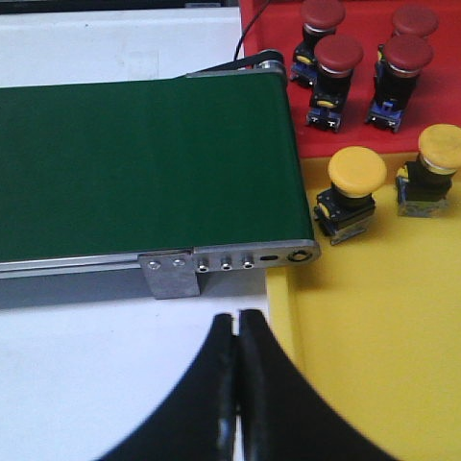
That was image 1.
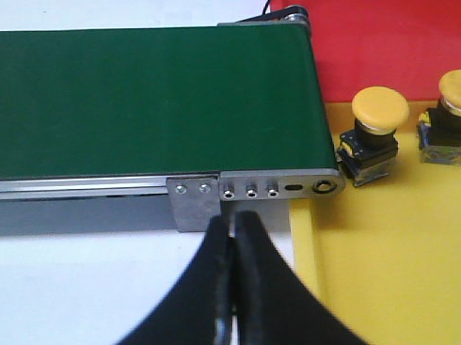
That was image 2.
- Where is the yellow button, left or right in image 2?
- Right.
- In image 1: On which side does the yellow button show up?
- Right.
